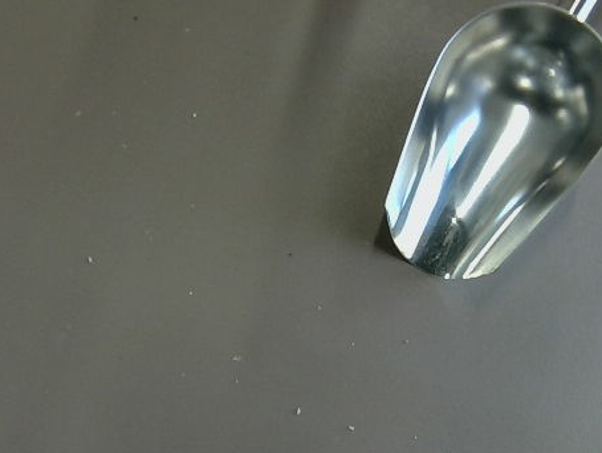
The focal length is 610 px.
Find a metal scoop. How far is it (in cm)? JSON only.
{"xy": [517, 110], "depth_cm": 33.1}
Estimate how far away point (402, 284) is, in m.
0.34
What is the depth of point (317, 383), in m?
0.33
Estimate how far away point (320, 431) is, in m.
0.32
